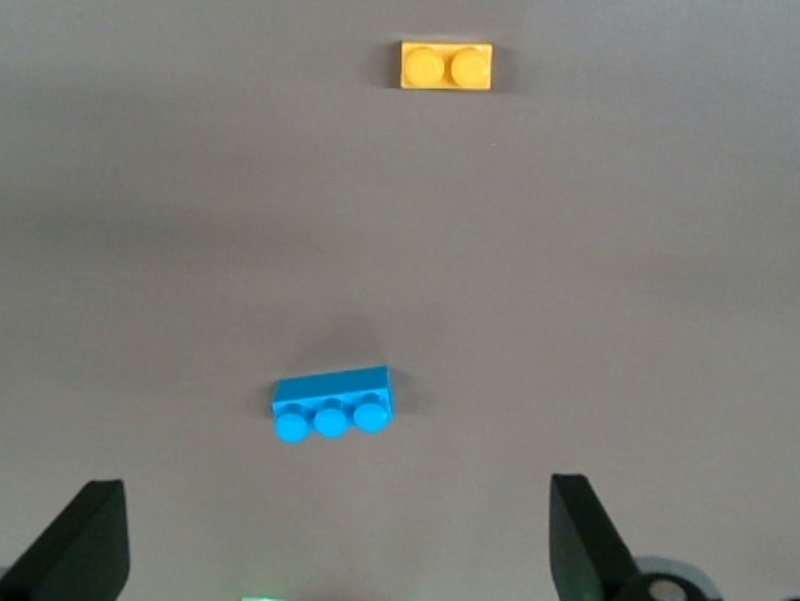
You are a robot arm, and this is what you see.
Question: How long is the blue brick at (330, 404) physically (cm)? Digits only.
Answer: 9.8

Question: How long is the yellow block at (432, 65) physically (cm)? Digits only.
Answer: 6.0

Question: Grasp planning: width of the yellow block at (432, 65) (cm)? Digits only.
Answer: 3.2

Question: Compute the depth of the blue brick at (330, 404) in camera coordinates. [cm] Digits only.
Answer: 57.6

